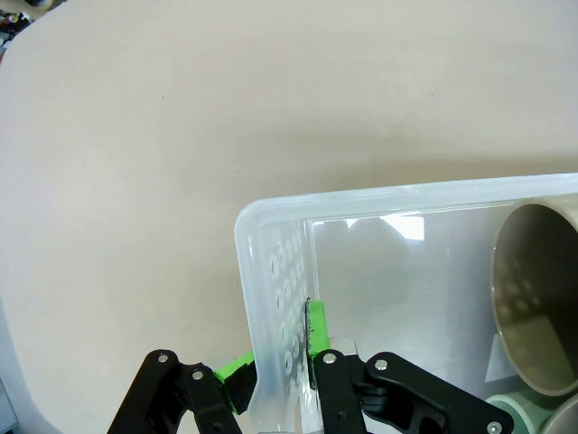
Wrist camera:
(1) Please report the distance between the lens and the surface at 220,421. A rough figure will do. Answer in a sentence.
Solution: That's 8 cm.
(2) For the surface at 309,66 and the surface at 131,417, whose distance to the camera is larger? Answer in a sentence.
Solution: That would be the surface at 309,66.
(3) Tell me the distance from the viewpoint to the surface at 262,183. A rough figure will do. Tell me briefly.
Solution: Approximately 21 cm.
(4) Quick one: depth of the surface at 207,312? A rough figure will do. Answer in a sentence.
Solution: I'd say 22 cm.
